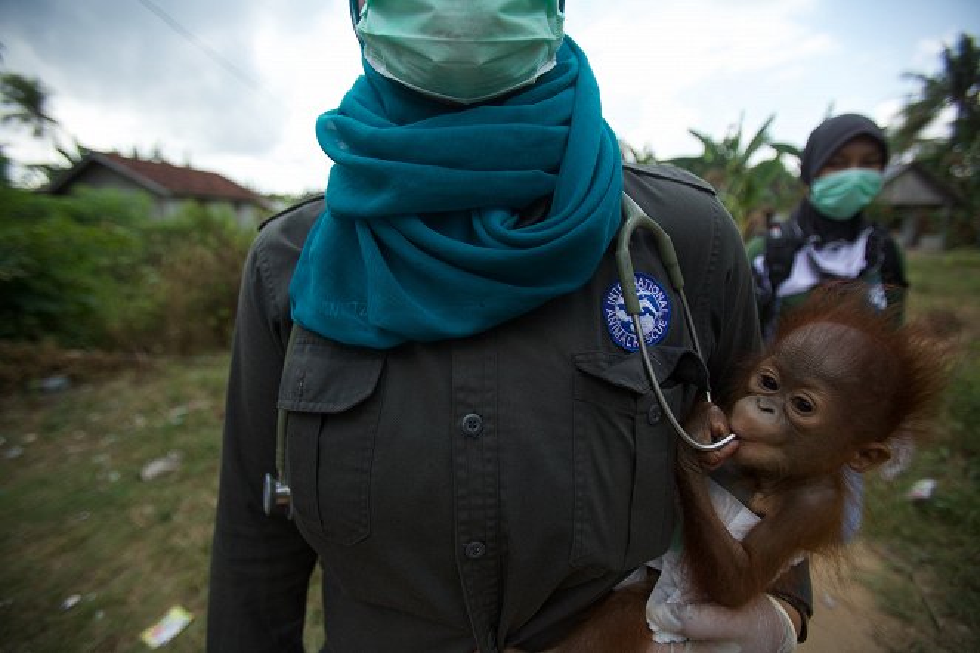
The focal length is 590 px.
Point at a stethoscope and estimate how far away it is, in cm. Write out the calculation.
Pixel: (630, 296)
Edges: (262, 495), (683, 291)
Span in the image = √((683 - 262)² + (495 - 291)²) = 468 px
True span ≈ 34.5 cm
Depth = focal length · true span / span in the image = 590 · 34.5 / 468 = 43.5 cm
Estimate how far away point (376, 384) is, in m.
0.410
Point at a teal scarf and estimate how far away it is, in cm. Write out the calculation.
Pixel: (456, 209)
Edges: (290, 291), (609, 132)
Span in the image = √((609 - 290)² + (291 - 132)²) = 356 px
True span ≈ 24.6 cm
Depth = focal length · true span / span in the image = 590 · 24.6 / 356 = 40.8 cm
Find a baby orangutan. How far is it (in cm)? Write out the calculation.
Pixel: (804, 439)
Edges: (698, 590), (890, 318)
Span in the image = √((890 - 698)² + (590 - 318)²) = 333 px
True span ≈ 27.3 cm
Depth = focal length · true span / span in the image = 590 · 27.3 / 333 = 48.4 cm
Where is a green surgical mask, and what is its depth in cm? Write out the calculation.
Pixel: (846, 192)
Edges: (810, 203), (883, 179)
Span in the image = √((883 - 810)² + (203 - 179)²) = 77 px
True span ≈ 14.8 cm
Depth = focal length · true span / span in the image = 590 · 14.8 / 77 = 113.4 cm
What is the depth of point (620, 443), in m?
0.409
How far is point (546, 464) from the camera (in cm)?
38.9
